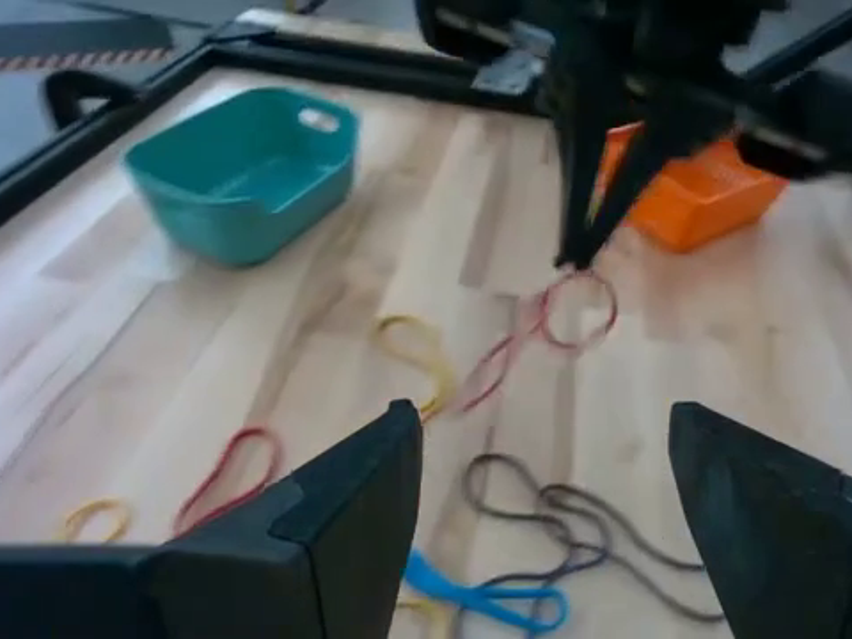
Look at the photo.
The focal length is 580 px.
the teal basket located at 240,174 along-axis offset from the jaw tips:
38 centimetres
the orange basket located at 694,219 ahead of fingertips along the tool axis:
33 centimetres
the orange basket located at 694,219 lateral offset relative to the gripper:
right 14 centimetres
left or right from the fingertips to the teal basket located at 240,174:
left
